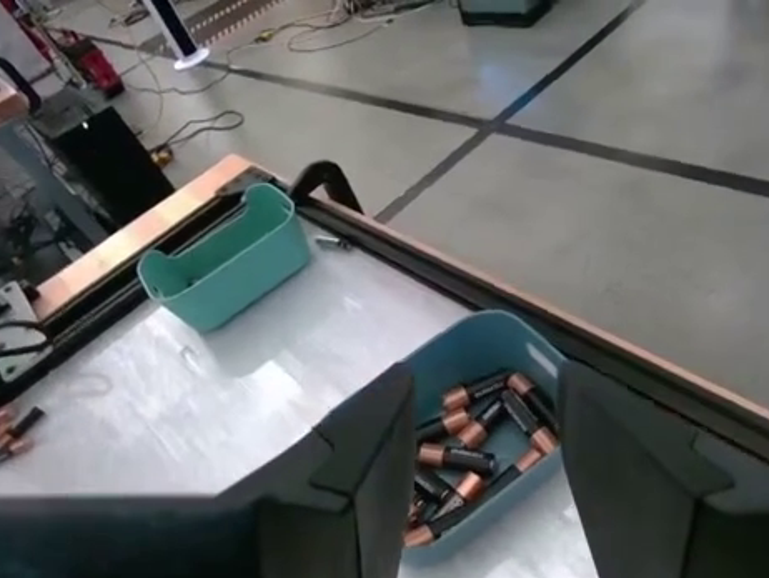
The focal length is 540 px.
**Question:** Would shoving the blue bin @ (x=528, y=360) rightward bring it closer to the middle of the picture?
**Answer:** No

**Question:** Suppose the lens faces south horizontally: is the blue bin @ (x=528, y=360) more to the west or east of the image centre?
**Answer:** West

